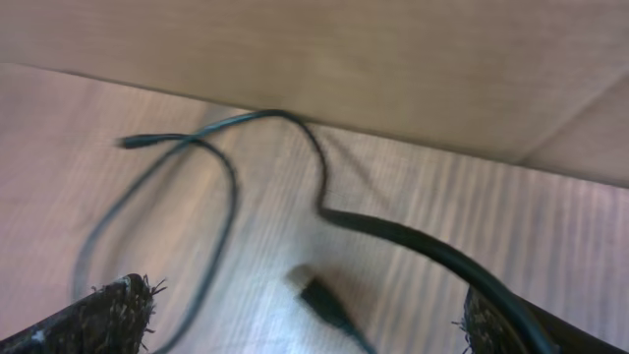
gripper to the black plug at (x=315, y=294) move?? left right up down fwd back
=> Right: 0.002 meters, down: 0.072 meters and forward: 0.072 meters.
